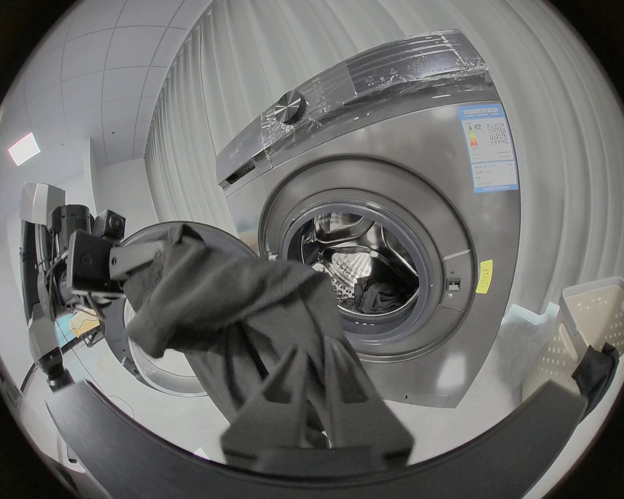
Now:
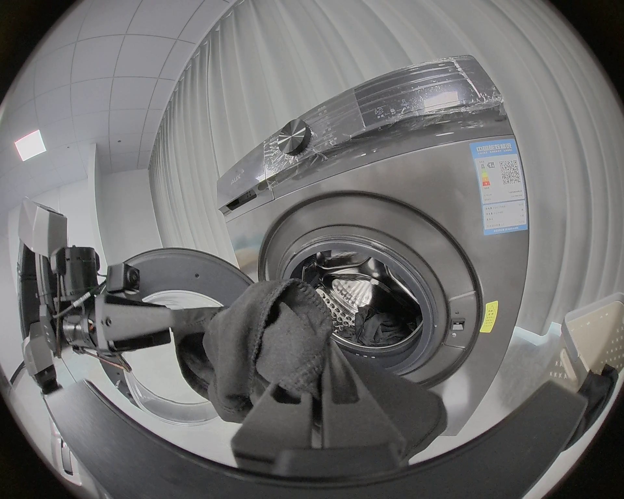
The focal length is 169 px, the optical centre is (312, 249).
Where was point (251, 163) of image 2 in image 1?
[249, 136]
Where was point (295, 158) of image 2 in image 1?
[291, 127]
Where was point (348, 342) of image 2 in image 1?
[348, 310]
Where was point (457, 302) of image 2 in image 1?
[451, 262]
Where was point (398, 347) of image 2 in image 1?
[396, 313]
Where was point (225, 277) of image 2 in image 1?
[226, 247]
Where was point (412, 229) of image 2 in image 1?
[405, 189]
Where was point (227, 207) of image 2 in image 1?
[226, 181]
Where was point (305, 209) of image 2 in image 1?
[302, 175]
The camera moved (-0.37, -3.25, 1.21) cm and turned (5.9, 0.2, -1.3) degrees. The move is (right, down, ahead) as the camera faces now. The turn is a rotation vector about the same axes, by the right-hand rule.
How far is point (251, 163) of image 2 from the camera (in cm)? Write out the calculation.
Match in image 1: (249, 136)
Lens distortion: too large to triangulate
Estimated depth: about 31.2 cm
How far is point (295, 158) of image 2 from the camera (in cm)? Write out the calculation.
Match in image 1: (291, 127)
Lens distortion: too large to triangulate
Estimated depth: about 24.8 cm
